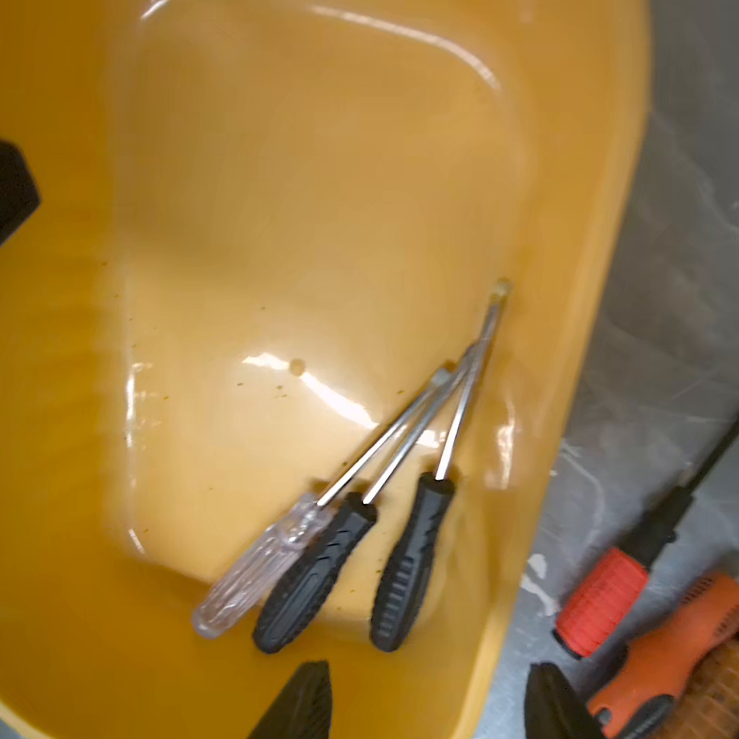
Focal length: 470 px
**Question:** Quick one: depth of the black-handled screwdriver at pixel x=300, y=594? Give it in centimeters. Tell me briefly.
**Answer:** Around 18.5 cm.

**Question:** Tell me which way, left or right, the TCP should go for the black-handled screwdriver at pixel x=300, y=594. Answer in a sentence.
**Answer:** It's left for the black-handled screwdriver at pixel x=300, y=594.

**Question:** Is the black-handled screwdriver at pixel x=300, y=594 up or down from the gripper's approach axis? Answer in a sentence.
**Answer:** The gripper should go down.

